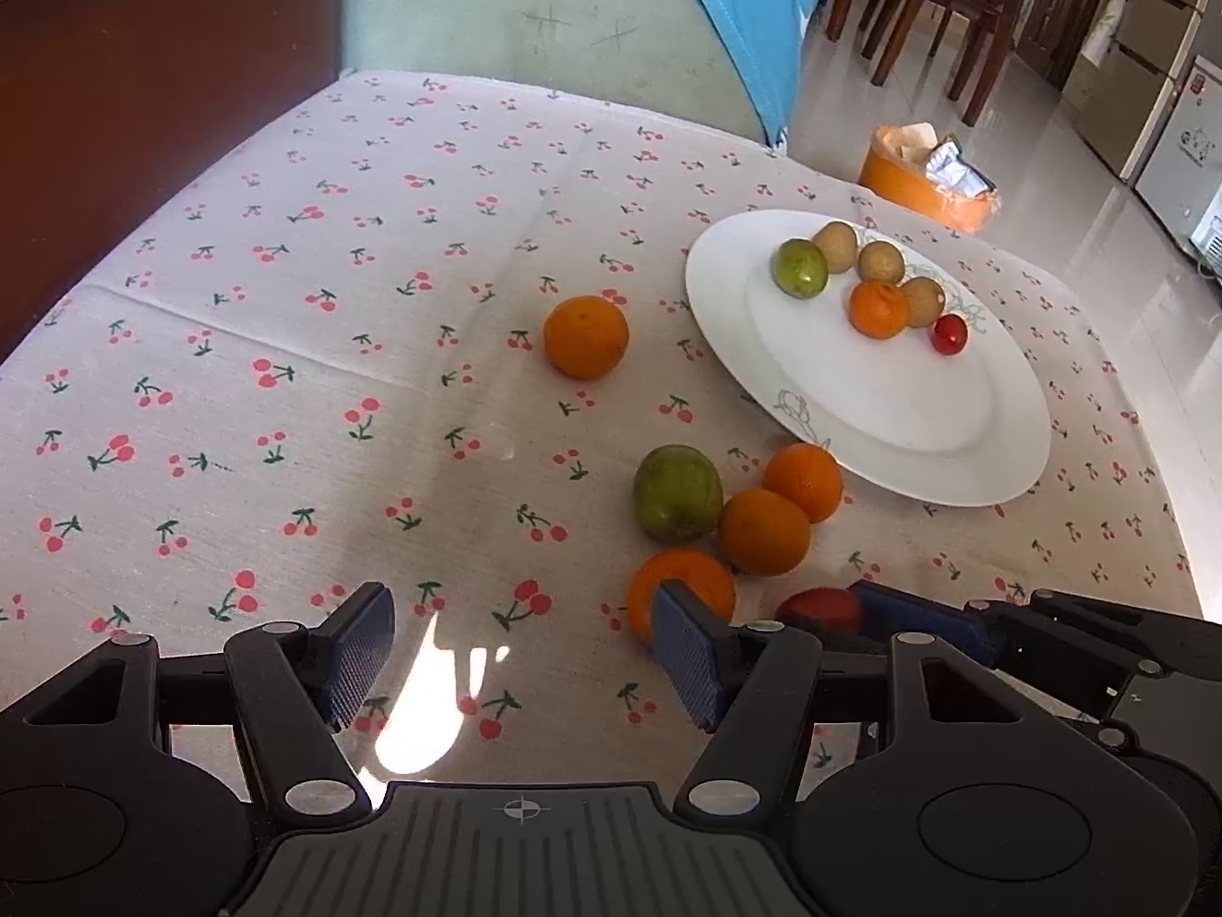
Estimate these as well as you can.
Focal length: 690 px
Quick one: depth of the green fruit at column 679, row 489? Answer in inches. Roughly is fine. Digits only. 8
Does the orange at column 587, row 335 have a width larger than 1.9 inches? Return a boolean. False
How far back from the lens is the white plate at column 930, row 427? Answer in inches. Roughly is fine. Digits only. 11
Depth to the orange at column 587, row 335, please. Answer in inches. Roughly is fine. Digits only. 10
